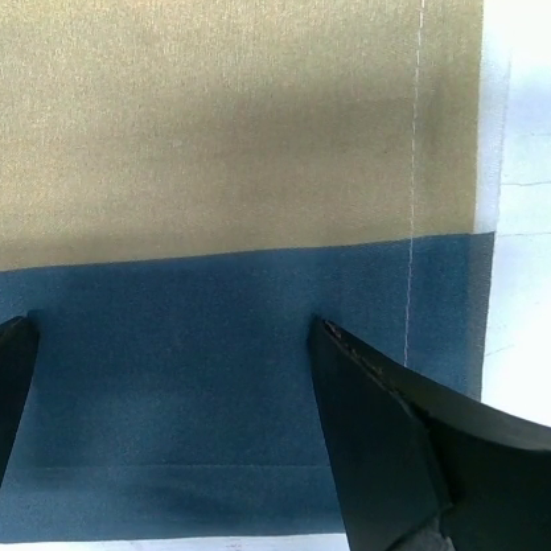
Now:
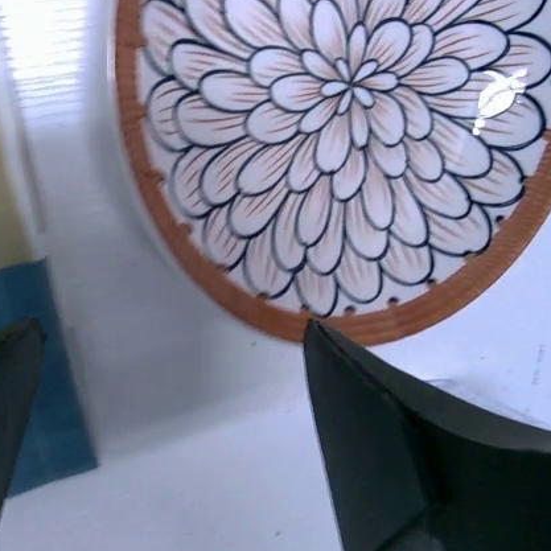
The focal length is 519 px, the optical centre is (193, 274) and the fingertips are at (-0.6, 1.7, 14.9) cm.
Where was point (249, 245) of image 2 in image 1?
out of view
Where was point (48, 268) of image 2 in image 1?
[489, 248]
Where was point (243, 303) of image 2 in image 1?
out of view
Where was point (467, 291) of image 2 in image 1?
out of view
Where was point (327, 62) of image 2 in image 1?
out of view
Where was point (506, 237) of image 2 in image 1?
out of view
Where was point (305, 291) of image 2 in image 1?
out of view
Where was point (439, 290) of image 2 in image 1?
out of view
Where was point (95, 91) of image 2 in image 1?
out of view
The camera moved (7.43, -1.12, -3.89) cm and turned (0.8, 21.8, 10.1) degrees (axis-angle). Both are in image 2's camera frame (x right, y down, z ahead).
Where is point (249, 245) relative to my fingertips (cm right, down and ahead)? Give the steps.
In image 1: out of view, so can't triangulate
Depth by eye ≈ 21.5 cm
Right of the camera = (x − centre x) × depth ÷ focal length = (249 − 193) × 21.5 ÷ 519 = 2.3 cm
Down from the camera = (y − centre y) × depth ÷ focal length = (245 − 274) × 21.5 ÷ 519 = -1.2 cm
From the fingertips = (right, down, depth) − fingertips = (2.3, -1.2, 21.5) − (-0.6, 1.7, 14.9) = (2.9, -2.9, 6.6) cm
Would the fingertips close on that exact spot? no
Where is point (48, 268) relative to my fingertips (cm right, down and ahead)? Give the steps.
In image 1: (489, 248)
Lens distortion: small
With the camera's turn undone = (489, 248) rotated by (-0.8, -21.8, -10.1) degrees = (259, 229)
Shift in x = 259 − 48 = 211 px
Pixels from centre = 259 − 193 = 66 px
Depth = (focal length × move right − pixels from centre × move ahead) ÷ shift = (519 × 7.43 − 66 × (-3.89)) ÷ 211 = (3856.17 − (-256.74)) ÷ 211 = 4112.91 ÷ 211 = 19.5 cm
Right of the camera = (x − centre x) × depth ÷ focal length = (48 − 193) × 19.5 ÷ 519 = -5.4 cm
Down from the camera = (y − centre y) × depth ÷ focal length = (268 − 274) × 19.5 ÷ 519 = -0.2 cm
From the fingertips = (right, down, depth) − fingertips = (-5.4, -0.2, 19.5) − (-0.6, 1.7, 14.9) = (-4.8, -1.9, 4.6) cm
Would the fingertips close on that exact spot? no
